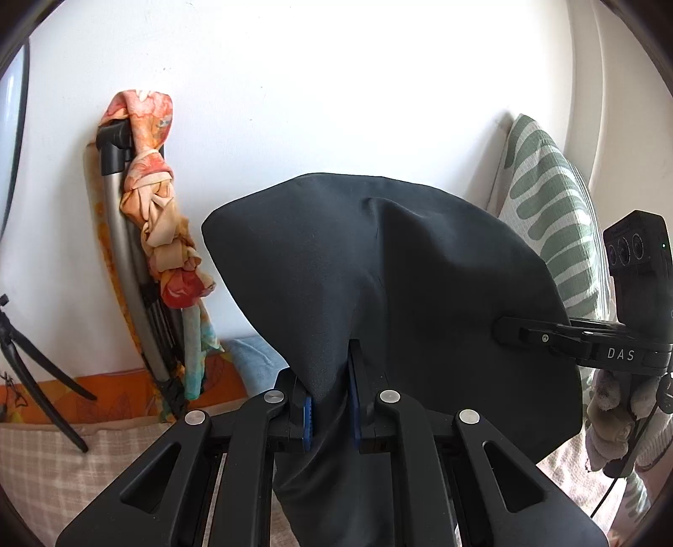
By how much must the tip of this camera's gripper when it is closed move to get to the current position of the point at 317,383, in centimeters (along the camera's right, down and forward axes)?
(-0.5, 0.2, -4.5)

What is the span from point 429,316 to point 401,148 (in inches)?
9.29

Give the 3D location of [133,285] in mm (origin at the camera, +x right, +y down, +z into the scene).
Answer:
(-153, 5, 156)

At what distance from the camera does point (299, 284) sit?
10.2 centimetres

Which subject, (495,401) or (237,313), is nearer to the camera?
(495,401)

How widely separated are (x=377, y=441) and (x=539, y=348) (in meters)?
0.16

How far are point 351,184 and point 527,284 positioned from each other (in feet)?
0.48

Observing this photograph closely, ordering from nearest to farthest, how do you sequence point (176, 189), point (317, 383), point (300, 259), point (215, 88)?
point (317, 383) < point (300, 259) < point (215, 88) < point (176, 189)

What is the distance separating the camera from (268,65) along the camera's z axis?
6.64 inches

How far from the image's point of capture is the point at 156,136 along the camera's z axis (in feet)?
0.43

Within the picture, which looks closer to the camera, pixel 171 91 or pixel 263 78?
pixel 171 91

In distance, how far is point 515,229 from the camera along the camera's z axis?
0.36 metres

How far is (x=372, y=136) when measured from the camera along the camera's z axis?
0.26 m

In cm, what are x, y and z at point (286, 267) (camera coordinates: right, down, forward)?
(-1.9, -0.5, 10.6)

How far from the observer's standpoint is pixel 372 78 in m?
0.22

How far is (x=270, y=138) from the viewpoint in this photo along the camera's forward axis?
0.21 m

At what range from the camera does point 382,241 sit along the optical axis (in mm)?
139

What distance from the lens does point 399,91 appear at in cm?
23.9

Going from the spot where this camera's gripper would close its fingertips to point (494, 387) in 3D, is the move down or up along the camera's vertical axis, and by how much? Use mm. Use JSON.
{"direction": "down", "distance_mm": 36}

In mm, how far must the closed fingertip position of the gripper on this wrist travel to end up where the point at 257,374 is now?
186

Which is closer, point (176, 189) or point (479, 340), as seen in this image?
point (479, 340)

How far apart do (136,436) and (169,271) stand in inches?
8.44

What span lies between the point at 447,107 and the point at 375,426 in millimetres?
389

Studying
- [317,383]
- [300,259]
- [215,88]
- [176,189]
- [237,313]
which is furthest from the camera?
[237,313]

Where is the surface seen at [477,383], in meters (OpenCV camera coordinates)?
(0.092, 0.066, 0.135)

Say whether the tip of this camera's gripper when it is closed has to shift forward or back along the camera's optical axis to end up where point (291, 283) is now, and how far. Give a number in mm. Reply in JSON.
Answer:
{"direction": "back", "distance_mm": 28}

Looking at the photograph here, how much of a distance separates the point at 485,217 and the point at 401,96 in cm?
19.1
